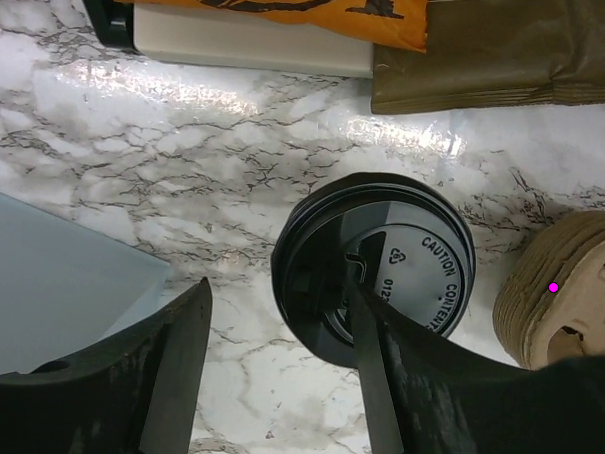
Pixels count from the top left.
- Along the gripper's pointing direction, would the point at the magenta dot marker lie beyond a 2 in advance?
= No
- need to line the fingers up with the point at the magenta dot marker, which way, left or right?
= right
